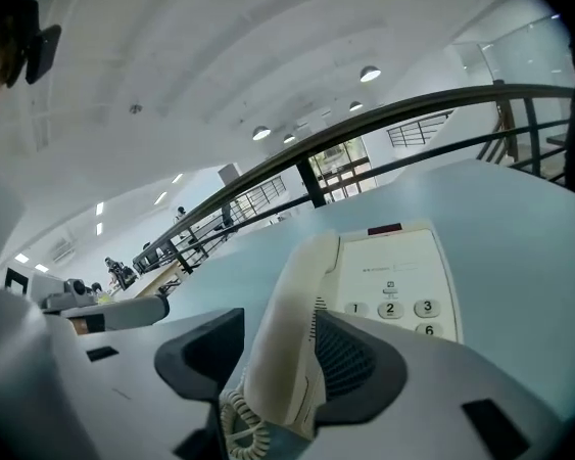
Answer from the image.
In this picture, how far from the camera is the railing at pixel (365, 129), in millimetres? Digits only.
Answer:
508
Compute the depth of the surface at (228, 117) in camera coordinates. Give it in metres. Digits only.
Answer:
3.891
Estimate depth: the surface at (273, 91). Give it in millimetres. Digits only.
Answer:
3728
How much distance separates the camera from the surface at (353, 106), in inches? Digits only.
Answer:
179.3
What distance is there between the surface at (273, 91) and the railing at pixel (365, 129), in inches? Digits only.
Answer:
196.6
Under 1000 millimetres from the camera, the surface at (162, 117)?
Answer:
no
